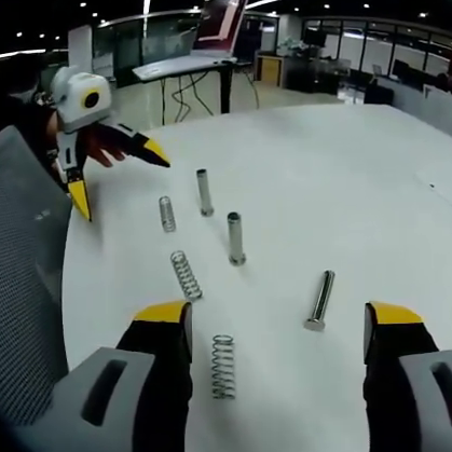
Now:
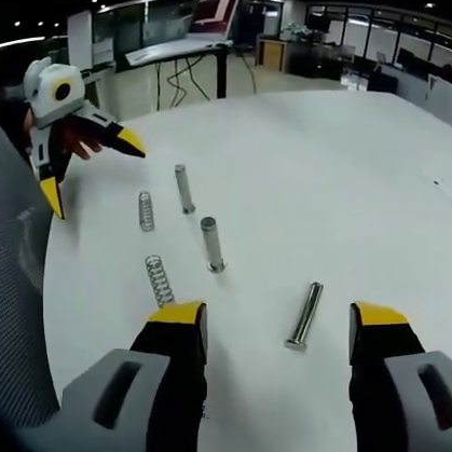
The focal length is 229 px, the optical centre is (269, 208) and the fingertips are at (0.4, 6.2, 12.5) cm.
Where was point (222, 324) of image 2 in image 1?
[244, 309]
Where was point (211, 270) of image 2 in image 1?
[233, 263]
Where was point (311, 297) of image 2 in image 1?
[324, 282]
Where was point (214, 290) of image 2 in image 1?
[236, 281]
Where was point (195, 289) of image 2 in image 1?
[218, 281]
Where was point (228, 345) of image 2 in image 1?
[250, 328]
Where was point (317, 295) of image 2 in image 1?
[330, 281]
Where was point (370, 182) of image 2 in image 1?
[371, 188]
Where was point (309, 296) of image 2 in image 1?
[322, 281]
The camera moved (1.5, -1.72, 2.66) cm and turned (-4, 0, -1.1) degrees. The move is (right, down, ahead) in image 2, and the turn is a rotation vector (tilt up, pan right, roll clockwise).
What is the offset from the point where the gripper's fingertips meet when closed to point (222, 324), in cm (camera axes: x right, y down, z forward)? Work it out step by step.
Match in image 1: (244, 309)
Lens distortion: too large to triangulate
Depth ≈ 16.0 cm
Right of the camera ≈ -3.7 cm
Down from the camera ≈ 9.1 cm
Offset = (right, down, depth) − fingertips = (-3.7, 9.1, 16.0) − (0.4, 6.2, 12.5) = (-4.1, 2.9, 3.5) cm
If I closed now, would that point be between the fingertips? no
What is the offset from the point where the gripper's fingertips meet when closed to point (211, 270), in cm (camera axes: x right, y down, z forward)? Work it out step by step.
Match in image 1: (233, 263)
Lens distortion: small
Without the rotation = (233, 263) rotated by (4, 0, 1.1) degrees = (233, 246)
Parallax in y = 246 − 270 = -24 px
Pixels from centre = 246 − 208 = 38 px
Depth = (focal length × move down − pixels from centre × move ahead) ÷ parallax = (229 × (-1.72) − 38 × 2.66) ÷ (-24) = (-393.88 − 101.08) ÷ (-24) = -494.96 ÷ (-24) = 20.6 cm
Right of the camera ≈ -5.4 cm
Down from the camera ≈ 5.9 cm
Offset = (right, down, depth) − fingertips = (-5.4, 5.9, 20.6) − (0.4, 6.2, 12.5) = (-5.8, -0.3, 8.1) cm
If I closed now, would that point be between the fingertips? no
